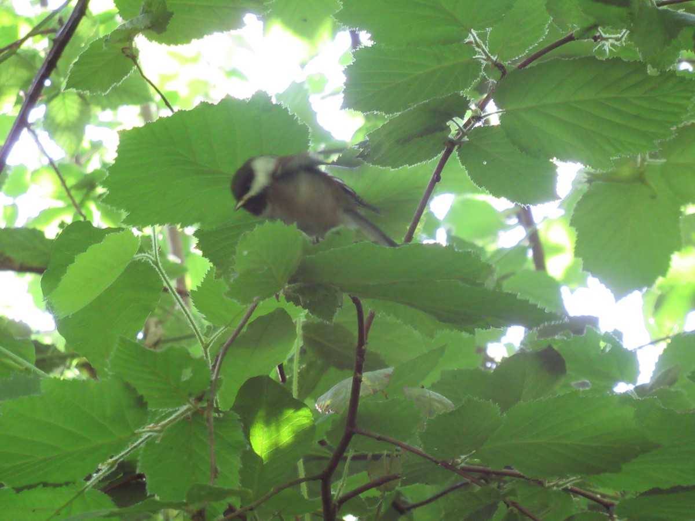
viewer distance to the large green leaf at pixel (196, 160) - 509mm
